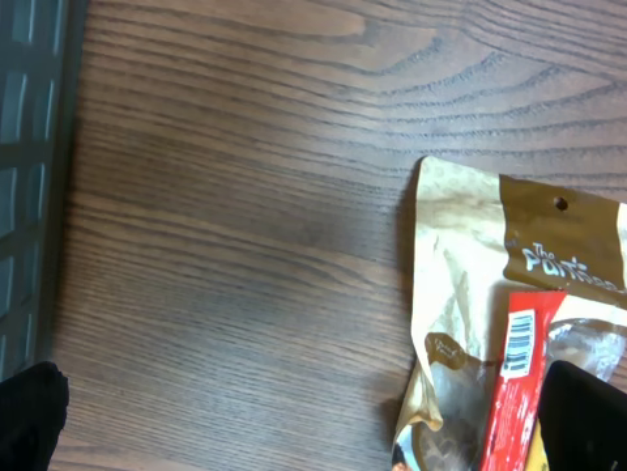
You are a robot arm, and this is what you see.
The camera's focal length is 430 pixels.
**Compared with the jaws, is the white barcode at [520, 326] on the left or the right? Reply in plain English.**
Aligning the TCP with the white barcode at [520, 326] requires a shift to the right.

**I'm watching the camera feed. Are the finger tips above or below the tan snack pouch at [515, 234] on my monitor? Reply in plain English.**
In the photo, the finger tips are below the tan snack pouch at [515, 234].

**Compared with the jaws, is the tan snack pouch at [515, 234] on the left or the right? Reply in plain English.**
Aligning the TCP with the tan snack pouch at [515, 234] requires a shift to the right.

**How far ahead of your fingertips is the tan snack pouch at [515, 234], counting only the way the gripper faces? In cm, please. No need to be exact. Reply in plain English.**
For the fingertips to be even with the tan snack pouch at [515, 234], the arm must advance 12 cm.

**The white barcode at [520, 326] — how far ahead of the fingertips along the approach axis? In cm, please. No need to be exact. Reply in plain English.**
Ignoring sideways offset, the white barcode at [520, 326] is ahead of the fingertips along the gripper's axis by 9 cm.

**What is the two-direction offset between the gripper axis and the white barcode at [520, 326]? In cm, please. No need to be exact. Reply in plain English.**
Aligning the claw with the white barcode at [520, 326] in the gripper frame takes 11 cm right and 5 cm down.

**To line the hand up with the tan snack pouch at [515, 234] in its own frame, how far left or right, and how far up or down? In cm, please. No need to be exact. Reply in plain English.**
The in-plane displacement from the gripper axis to the tan snack pouch at [515, 234] amounts to 11 cm right and 2 cm down.

